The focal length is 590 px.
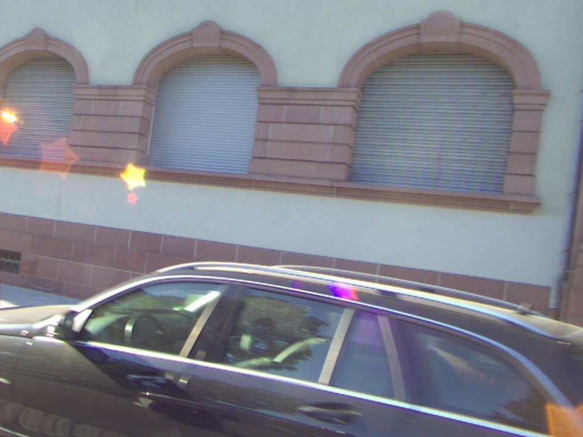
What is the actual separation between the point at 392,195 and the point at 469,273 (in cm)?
160

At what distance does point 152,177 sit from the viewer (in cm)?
1084

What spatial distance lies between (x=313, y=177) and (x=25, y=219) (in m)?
6.13

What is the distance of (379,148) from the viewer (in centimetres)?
1008

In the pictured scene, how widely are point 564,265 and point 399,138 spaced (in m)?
3.03

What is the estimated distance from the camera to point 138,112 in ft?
36.3

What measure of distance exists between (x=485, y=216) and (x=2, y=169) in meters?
9.46

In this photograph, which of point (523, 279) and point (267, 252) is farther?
point (267, 252)

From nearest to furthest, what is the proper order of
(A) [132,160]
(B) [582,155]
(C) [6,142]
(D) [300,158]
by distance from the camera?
1. (B) [582,155]
2. (D) [300,158]
3. (A) [132,160]
4. (C) [6,142]

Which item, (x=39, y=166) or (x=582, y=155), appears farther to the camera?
(x=39, y=166)

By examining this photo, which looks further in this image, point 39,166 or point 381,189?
point 39,166

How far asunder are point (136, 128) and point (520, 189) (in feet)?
21.8

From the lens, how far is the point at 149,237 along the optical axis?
1074 centimetres

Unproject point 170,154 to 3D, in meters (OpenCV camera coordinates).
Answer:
(-2.35, -1.18, 11.25)

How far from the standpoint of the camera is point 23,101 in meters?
12.5

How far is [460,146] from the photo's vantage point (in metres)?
9.71

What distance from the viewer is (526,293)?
886 centimetres

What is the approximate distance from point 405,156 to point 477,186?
1165 mm

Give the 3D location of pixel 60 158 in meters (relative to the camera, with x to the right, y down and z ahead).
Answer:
(-4.88, -1.23, 12.03)

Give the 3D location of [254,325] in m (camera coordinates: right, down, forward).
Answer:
(-0.20, 0.53, 3.03)

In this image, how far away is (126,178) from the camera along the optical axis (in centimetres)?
1104

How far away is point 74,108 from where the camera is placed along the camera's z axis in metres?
11.5

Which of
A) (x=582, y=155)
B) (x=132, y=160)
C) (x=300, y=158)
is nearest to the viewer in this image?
(x=582, y=155)
